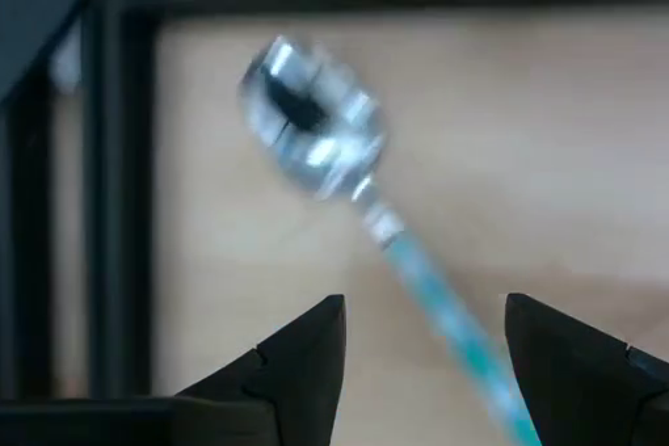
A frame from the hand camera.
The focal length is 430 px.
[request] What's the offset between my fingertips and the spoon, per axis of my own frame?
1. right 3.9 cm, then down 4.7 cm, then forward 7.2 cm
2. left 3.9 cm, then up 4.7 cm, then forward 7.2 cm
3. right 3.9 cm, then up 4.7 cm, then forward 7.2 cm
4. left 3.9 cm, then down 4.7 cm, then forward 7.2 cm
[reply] 2
